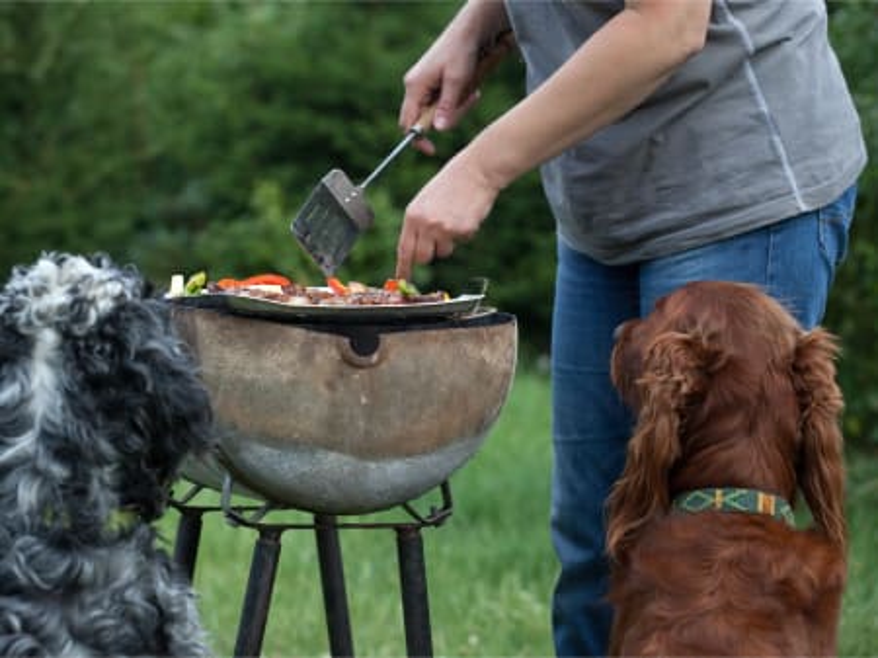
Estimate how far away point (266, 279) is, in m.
4.113
